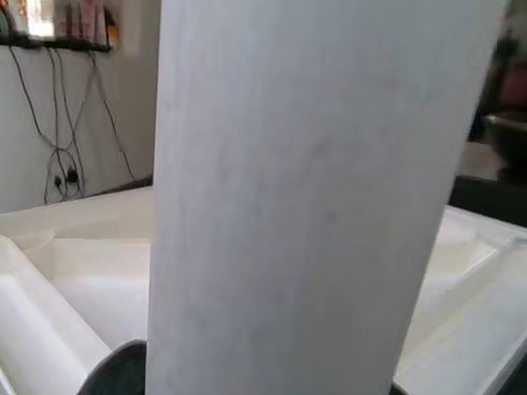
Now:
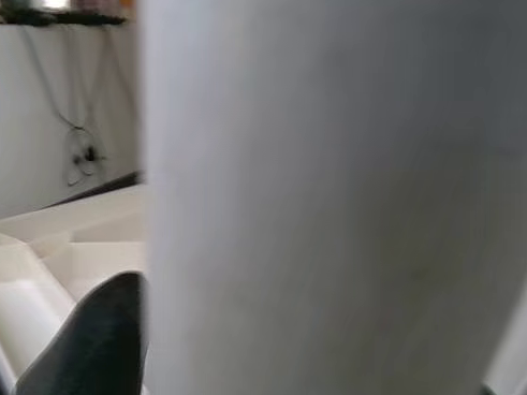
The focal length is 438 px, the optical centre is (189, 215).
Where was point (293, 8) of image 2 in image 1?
out of view
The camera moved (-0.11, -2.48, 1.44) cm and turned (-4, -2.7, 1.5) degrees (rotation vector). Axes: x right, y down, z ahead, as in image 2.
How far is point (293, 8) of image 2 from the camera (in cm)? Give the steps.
In image 1: out of view, so can't triangulate
Depth by eye ≈ 5.7 cm
